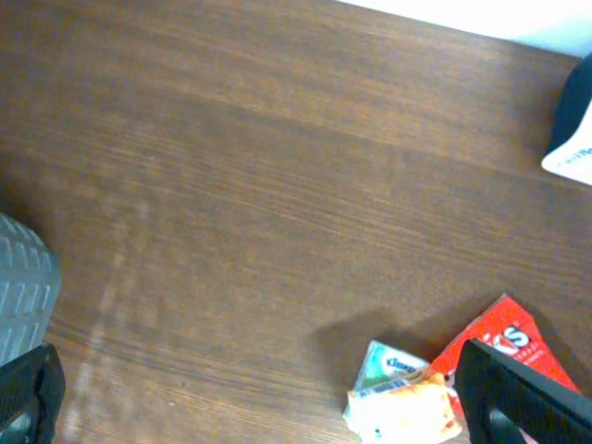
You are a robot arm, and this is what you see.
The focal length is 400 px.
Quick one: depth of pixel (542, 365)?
36.3cm
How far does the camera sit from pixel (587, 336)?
40.1cm
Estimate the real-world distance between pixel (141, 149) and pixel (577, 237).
44.8cm
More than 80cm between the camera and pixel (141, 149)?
no
